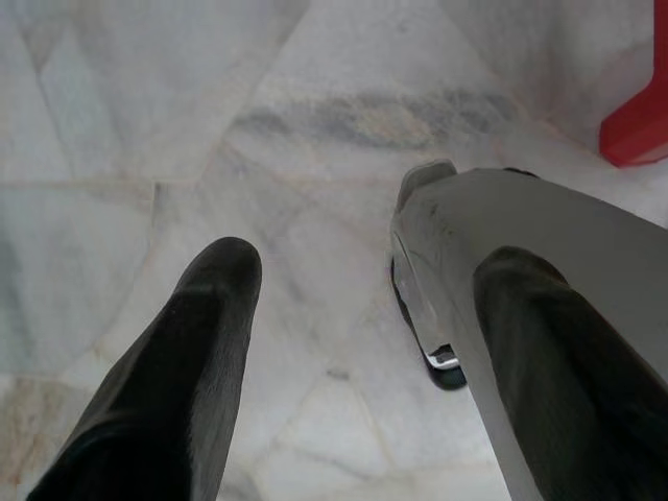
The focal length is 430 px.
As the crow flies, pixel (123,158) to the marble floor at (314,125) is twelve inches.
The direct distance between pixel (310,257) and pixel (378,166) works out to six inches.
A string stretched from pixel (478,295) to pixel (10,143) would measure thirty-two inches.
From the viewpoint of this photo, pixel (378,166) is twenty-three inches away.
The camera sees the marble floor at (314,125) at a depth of twenty-three inches.
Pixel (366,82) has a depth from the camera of twenty-three inches.
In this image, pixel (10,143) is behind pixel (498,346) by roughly twenty-three inches.
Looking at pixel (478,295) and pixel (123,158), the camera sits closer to pixel (478,295).
